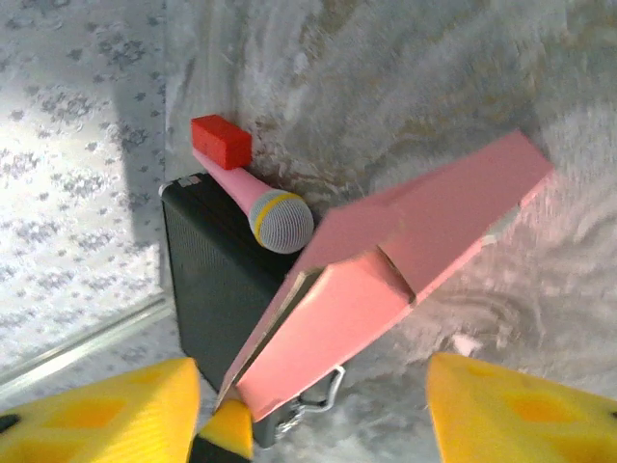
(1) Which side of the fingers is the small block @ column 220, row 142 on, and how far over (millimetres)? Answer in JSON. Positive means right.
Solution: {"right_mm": -81}
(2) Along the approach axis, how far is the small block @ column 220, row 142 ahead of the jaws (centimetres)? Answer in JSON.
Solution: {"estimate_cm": 27.3}
